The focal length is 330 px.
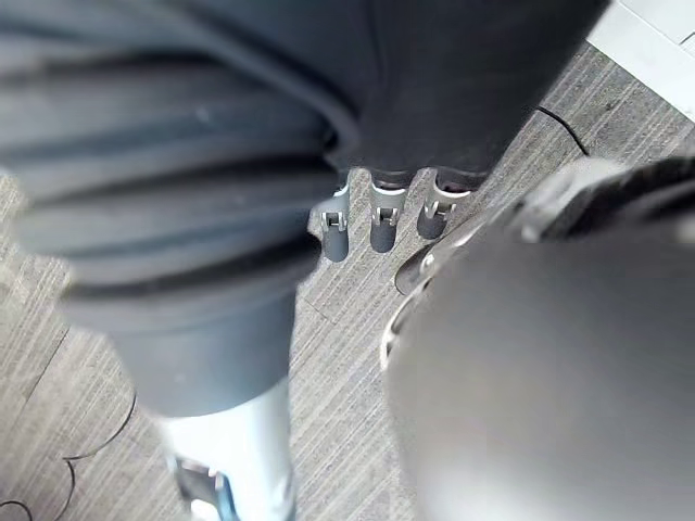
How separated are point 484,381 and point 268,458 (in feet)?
0.216

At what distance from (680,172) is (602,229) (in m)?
0.090

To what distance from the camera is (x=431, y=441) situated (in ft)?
0.349

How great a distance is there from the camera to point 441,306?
0.147 metres

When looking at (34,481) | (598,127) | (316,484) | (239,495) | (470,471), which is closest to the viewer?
(239,495)

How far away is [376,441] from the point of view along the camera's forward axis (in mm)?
685

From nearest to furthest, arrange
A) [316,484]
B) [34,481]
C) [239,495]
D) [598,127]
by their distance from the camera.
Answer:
[239,495] < [598,127] < [316,484] < [34,481]

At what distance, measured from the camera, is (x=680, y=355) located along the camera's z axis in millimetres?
69

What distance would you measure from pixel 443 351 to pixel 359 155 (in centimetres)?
7.7

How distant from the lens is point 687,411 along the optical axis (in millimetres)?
63

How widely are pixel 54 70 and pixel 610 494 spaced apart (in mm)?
109

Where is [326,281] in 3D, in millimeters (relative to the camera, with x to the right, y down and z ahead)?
(-25, 14, 647)

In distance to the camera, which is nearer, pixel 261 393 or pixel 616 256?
pixel 261 393

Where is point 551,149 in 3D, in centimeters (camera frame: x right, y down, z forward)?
(33.4, -19.8, 51.6)

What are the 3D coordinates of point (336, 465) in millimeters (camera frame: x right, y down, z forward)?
(-7, 411, 710)

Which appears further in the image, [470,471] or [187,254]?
[470,471]

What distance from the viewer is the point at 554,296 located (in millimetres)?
96

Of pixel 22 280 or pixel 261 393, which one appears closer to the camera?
pixel 261 393

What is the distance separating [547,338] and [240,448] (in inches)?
3.22

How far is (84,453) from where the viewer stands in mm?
888

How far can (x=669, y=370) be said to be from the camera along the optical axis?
0.068 meters

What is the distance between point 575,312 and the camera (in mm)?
89

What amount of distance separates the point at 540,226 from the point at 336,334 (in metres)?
0.536
